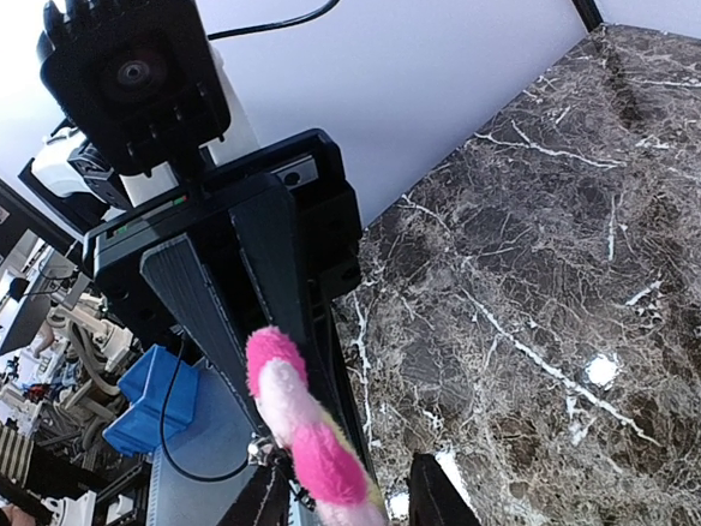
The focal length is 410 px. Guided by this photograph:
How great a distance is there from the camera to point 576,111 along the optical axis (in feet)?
1.627

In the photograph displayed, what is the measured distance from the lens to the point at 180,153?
10.0 cm

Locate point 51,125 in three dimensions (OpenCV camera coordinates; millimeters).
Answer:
(-505, -231, 539)

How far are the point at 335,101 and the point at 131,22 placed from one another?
60.1 centimetres

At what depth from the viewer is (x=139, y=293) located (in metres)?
0.131

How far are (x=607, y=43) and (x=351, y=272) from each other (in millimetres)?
667

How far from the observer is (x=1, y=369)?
8.157 ft

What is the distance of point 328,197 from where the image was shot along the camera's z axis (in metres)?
0.149

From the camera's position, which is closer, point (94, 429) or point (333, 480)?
point (333, 480)

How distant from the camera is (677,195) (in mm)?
322

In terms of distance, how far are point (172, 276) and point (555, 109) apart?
59.8cm

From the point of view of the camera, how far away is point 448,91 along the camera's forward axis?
64.8 centimetres

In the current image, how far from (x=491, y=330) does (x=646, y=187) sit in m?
0.232

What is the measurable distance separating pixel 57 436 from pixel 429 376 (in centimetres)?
351.6

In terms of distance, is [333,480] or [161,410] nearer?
[333,480]

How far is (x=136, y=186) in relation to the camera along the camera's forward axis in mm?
133

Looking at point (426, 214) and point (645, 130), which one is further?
point (426, 214)

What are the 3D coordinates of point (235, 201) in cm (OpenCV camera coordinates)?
(-3.6, -1.9, 12.4)

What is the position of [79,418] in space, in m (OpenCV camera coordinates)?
(-1.748, 1.004, 2.129)

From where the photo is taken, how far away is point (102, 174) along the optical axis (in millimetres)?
229

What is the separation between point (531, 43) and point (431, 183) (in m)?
0.334

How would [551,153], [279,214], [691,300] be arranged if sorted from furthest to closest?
[551,153]
[691,300]
[279,214]

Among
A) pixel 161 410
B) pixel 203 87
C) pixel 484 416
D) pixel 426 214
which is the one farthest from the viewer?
pixel 161 410
